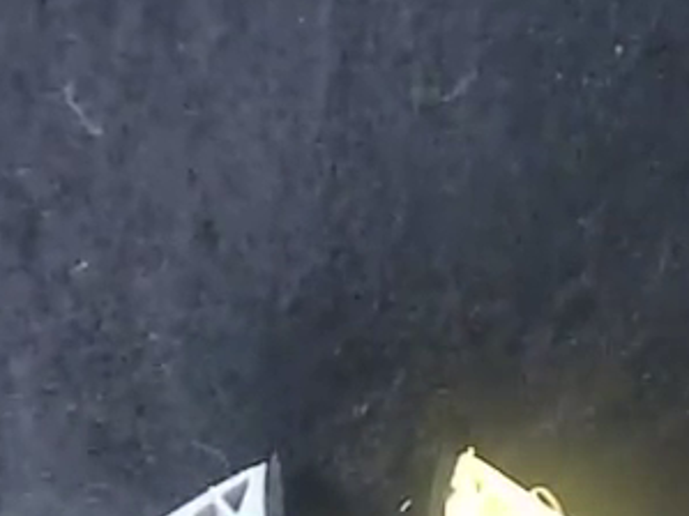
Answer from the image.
(1) Is the point at (180, 185) more distant from the camera than 8 centimetres?
Solution: yes
(2) Is the point at (427, 153) more distant from the camera than 21 centimetres?
Solution: no
(3) Is the point at (178, 51) more distant from the camera than 24 centimetres?
Solution: no
(4) Is the point at (222, 56) more distant from the camera than 8.5 centimetres?
Solution: yes
(5) Is the point at (286, 415) more distant from the camera than 8.9 centimetres?
Solution: yes
(6) Is the point at (505, 185) more distant from the camera than 4.8 centimetres?
Solution: yes
(7) How far do you reckon the point at (199, 5) is from the point at (222, 56)? I need it in centimeters. Tell me briefly.
Solution: Around 0.6 centimetres.
